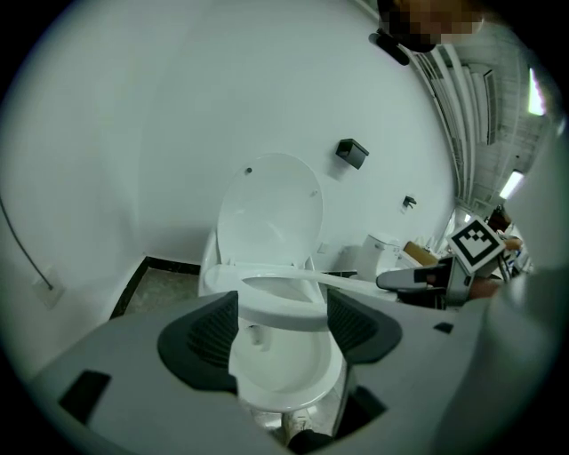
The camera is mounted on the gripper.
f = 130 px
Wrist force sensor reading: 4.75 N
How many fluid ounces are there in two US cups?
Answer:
16 fluid ounces
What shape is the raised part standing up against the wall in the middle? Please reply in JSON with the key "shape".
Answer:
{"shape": "oval"}
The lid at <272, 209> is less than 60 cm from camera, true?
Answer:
yep
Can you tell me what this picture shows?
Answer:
A fisheye view past a gripper's dark jaws shows a white toilet with its lid raised against a plain white wall, with another hand-held gripper device at the right.
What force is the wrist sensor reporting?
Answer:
The wrist sensor is reporting a force of 4.75 N.
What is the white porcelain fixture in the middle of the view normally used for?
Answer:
Disposing of human waste
